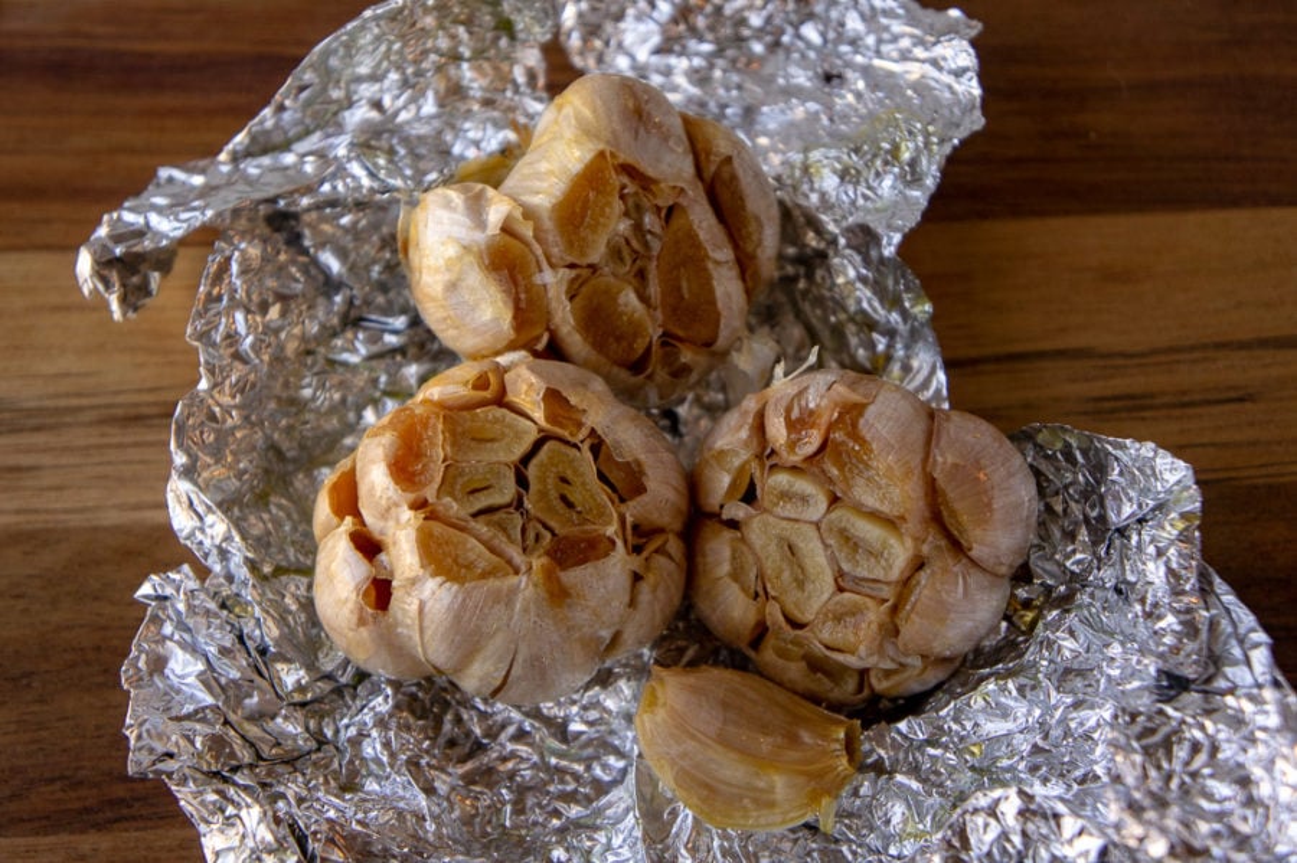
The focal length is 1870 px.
Calculate the distance from the spot at pixel (611, 577) to the single garlic clove located at (745, 749). (in cm) Digits only.

3.3

Between the spot at pixel (611, 577) and the spot at pixel (768, 115), how much farther out is the latter in cm? Digits only.

7.1

What's the z-distance of the single garlic clove located at (745, 749) from the camera in cm? Digits only.

27.1

Tell me which of the spot at pixel (1107, 192) and the spot at pixel (467, 535) sits nearer to the lens.

spot at pixel (467, 535)

